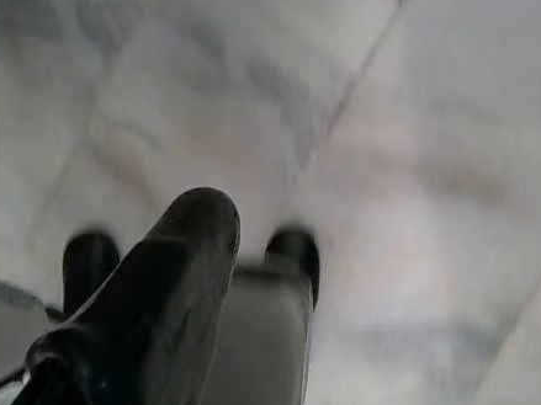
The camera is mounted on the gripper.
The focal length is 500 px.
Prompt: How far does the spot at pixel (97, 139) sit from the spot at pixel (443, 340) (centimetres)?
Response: Approx. 50.4 cm.

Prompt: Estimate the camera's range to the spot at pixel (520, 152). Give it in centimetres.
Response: Approx. 58.3 cm.

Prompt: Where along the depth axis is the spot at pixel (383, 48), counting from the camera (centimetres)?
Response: Approx. 59.2 cm.

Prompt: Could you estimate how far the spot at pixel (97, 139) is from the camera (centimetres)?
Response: Approx. 65.1 cm.

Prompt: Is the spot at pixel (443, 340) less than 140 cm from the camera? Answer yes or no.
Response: Yes.

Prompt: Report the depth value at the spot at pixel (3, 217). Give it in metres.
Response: Approx. 0.687 m.

